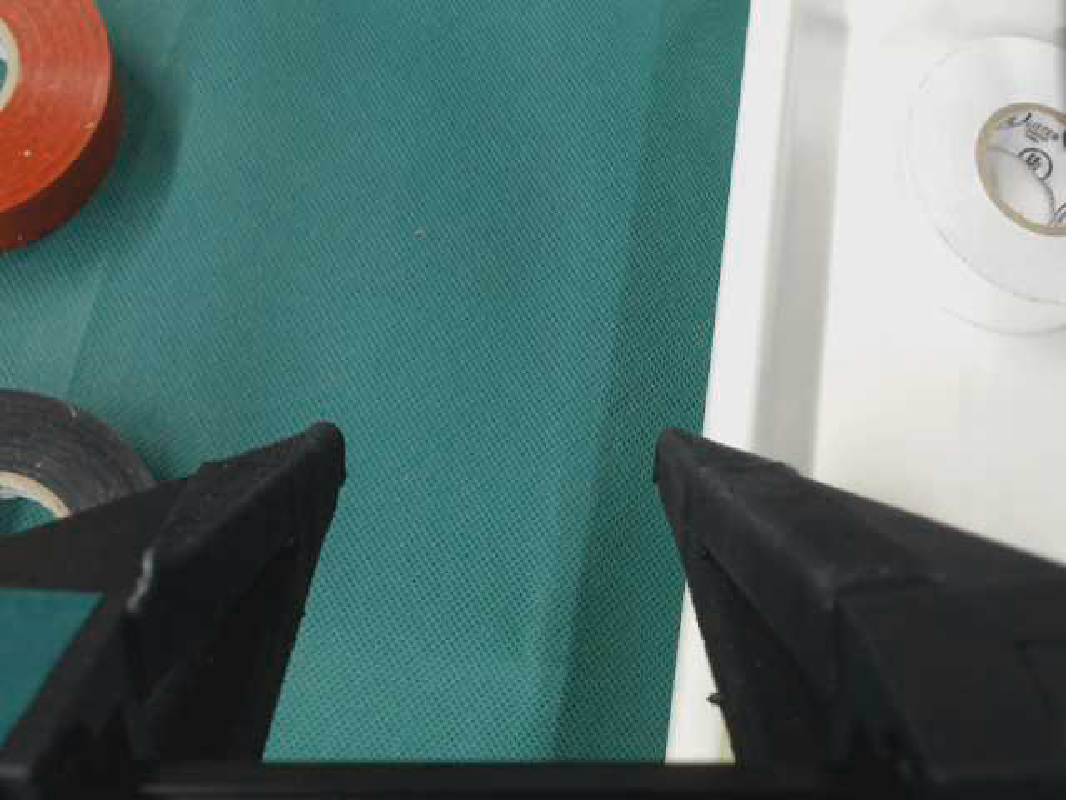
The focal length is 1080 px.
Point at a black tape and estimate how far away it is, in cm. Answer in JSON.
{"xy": [57, 449], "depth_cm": 21.7}
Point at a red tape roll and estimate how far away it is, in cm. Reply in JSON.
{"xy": [60, 115], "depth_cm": 23.2}
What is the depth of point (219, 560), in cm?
10.3
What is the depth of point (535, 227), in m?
0.27
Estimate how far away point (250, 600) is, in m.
0.12
